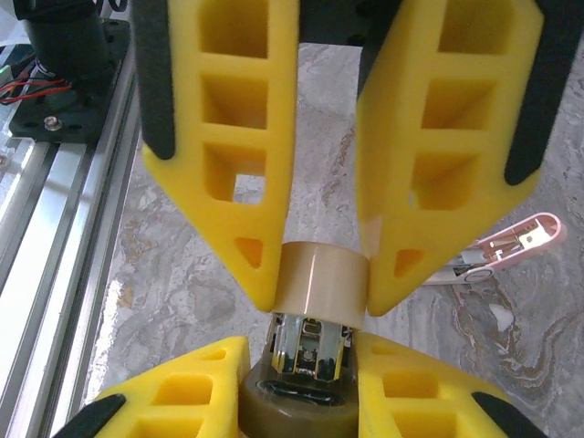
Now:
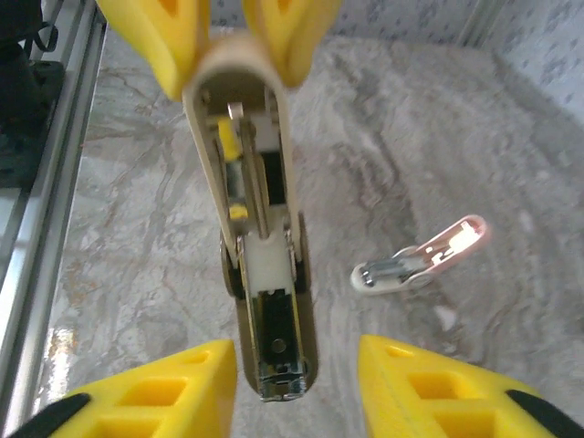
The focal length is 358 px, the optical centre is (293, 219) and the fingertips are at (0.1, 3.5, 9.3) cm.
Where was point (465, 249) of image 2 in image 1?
[532, 248]
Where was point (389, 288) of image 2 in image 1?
[442, 280]
